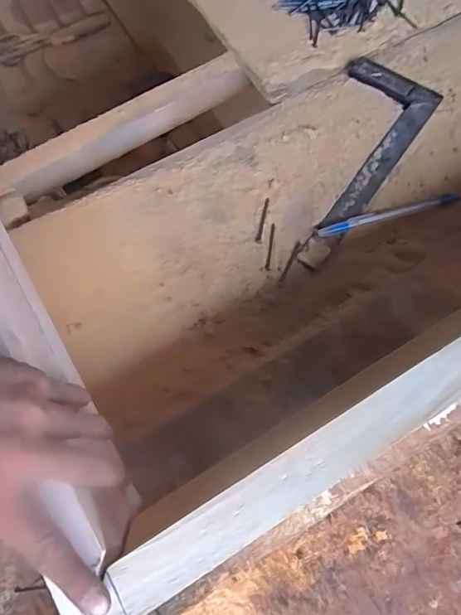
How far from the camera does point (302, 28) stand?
0.548 m

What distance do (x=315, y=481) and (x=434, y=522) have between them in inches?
40.95

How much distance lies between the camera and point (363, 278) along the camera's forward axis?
44.0 centimetres

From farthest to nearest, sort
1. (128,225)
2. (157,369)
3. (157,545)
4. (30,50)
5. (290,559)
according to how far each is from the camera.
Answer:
(290,559), (30,50), (128,225), (157,369), (157,545)

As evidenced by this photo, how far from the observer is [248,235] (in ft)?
1.485

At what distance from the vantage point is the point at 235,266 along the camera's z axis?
44.1cm

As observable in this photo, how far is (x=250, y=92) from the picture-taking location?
589mm

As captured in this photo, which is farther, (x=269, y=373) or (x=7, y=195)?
(x=7, y=195)

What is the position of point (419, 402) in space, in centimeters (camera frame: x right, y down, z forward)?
(11.5, 5.8, 28.1)

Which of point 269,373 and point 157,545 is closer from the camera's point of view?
point 157,545

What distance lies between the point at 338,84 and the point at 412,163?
0.128 meters

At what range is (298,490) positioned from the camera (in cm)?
26.5

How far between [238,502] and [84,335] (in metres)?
0.224

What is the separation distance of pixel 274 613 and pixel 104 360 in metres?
0.930

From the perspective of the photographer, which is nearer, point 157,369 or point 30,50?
point 157,369

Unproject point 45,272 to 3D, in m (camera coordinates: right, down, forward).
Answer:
(-0.173, -0.033, 0.431)

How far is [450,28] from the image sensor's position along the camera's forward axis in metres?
0.556

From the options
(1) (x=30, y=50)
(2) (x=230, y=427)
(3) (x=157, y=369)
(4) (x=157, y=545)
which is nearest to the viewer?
(4) (x=157, y=545)

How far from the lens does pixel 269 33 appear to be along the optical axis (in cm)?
55.1

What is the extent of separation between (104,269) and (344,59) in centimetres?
37.1

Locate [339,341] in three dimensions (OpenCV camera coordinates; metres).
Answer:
(0.093, 0.029, 0.394)

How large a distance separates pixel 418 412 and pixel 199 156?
33.6 centimetres

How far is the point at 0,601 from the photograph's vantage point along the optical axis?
32.4 centimetres
